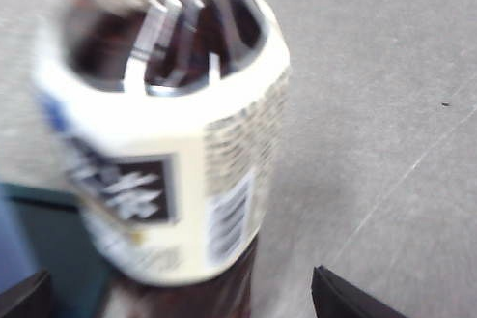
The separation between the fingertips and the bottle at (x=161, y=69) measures 6.4 cm.
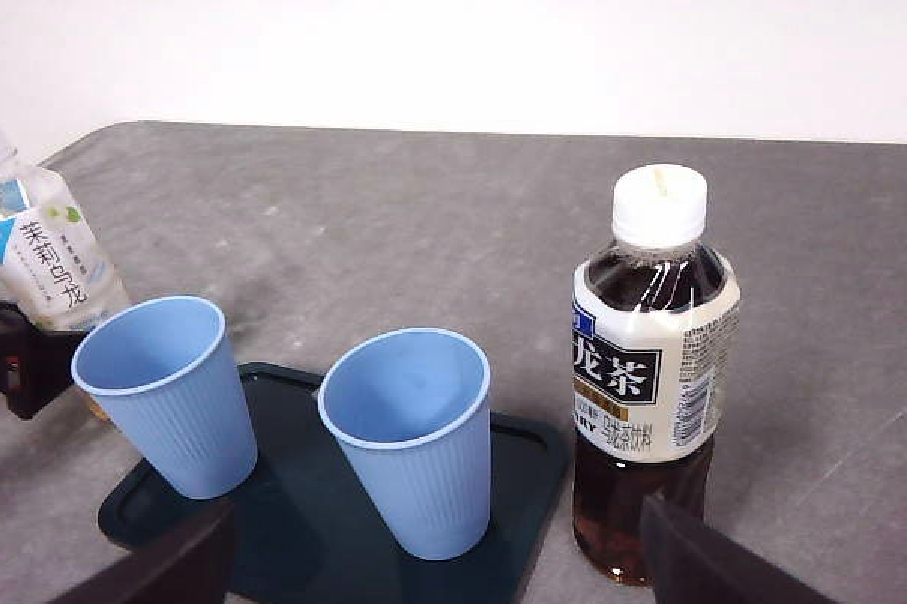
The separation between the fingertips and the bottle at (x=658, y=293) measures 14.2 cm.
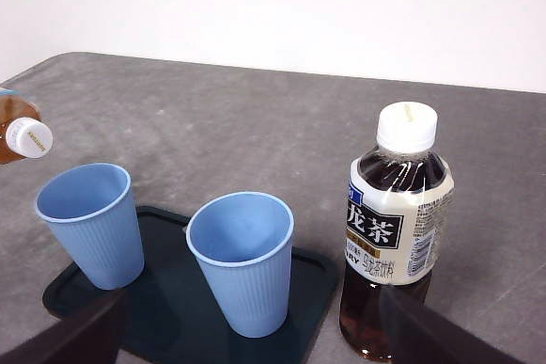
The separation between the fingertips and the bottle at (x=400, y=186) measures 14.3 cm.
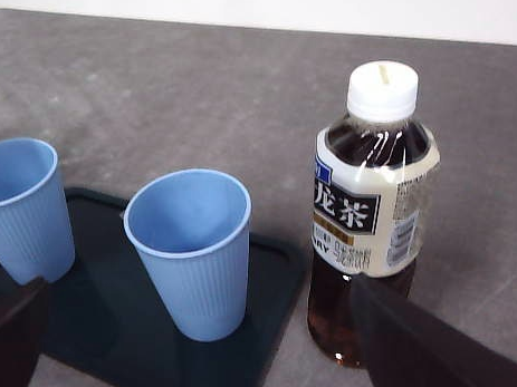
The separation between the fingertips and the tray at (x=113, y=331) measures 28.4 cm.
